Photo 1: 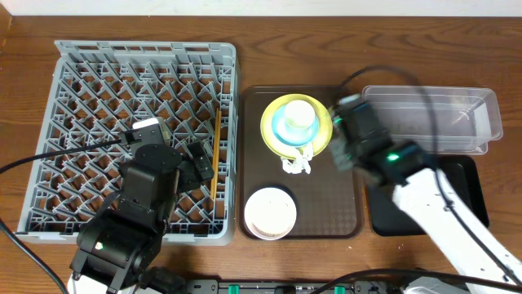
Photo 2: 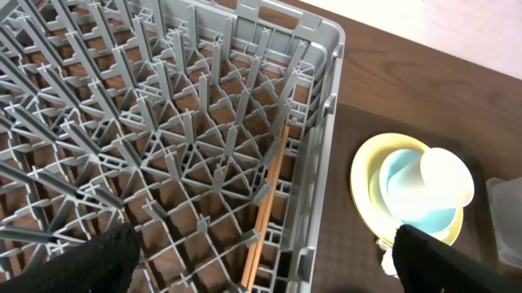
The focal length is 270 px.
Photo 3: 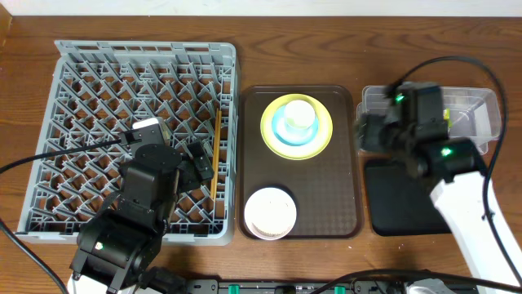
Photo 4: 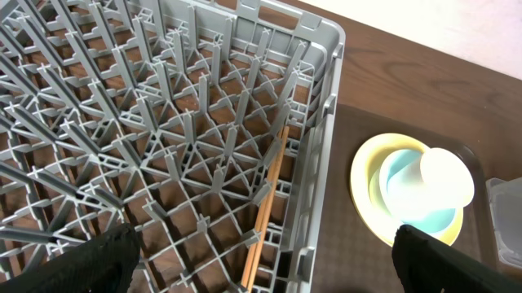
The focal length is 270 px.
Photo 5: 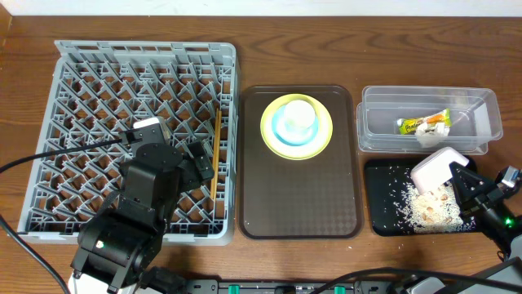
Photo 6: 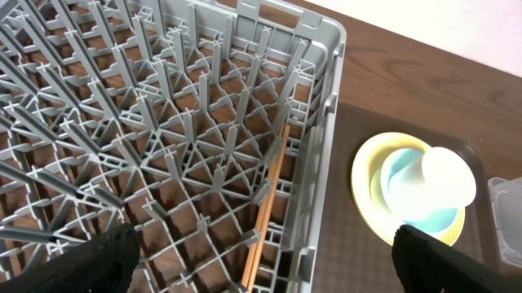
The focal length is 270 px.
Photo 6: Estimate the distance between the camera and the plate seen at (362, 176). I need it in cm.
~38.9cm

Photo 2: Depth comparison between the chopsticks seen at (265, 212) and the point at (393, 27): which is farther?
the point at (393, 27)

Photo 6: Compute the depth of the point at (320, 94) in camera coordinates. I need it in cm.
~38.6cm

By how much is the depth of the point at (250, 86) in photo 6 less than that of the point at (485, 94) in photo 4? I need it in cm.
13.7cm

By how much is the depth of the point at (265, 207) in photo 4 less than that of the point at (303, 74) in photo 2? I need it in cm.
11.3cm

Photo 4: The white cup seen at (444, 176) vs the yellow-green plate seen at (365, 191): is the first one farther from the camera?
no

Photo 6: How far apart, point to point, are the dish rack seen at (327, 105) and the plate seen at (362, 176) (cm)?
~12.5cm

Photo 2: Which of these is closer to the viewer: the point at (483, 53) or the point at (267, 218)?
the point at (267, 218)

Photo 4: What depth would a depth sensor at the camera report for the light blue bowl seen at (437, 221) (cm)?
~34.9cm

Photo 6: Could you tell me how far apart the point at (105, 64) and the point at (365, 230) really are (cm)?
~44.8cm

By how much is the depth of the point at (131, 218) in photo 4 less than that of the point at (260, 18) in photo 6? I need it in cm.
9.1cm

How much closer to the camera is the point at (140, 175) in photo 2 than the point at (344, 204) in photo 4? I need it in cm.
5.0cm

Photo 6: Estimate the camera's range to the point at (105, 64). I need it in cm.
~38.9cm

